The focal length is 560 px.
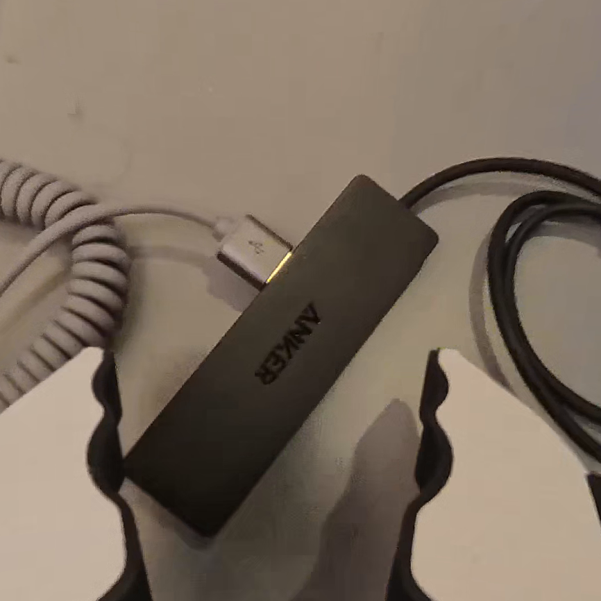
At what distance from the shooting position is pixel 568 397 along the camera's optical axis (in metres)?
0.157

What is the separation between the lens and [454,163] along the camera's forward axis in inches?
7.55

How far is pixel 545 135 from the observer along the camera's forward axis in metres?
0.196

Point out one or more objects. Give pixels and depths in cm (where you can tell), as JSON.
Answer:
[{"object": "black USB hub", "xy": [280, 353], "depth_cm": 15.2}, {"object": "grey coiled cable", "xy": [71, 223]}]

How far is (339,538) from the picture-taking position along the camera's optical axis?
0.145 meters

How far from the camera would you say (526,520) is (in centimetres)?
7.8

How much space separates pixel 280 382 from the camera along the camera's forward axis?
0.150 m

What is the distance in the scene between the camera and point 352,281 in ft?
0.529

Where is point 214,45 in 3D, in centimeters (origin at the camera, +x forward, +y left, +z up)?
(20.7, 3.0, 8.4)

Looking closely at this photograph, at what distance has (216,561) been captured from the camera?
0.464ft
